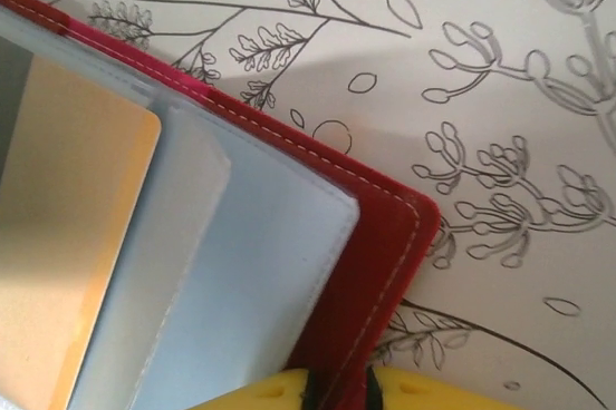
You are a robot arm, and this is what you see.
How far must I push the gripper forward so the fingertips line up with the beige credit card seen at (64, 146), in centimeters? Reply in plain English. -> The approach-axis offset between the TCP and the beige credit card seen at (64, 146) is 2.6 centimeters.
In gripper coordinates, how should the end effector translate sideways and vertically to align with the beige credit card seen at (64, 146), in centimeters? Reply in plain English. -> In the gripper's frame, pointing the fingers straight at the beige credit card seen at (64, 146) calls for a shift of 6.2 centimeters left and 4.6 centimeters up.
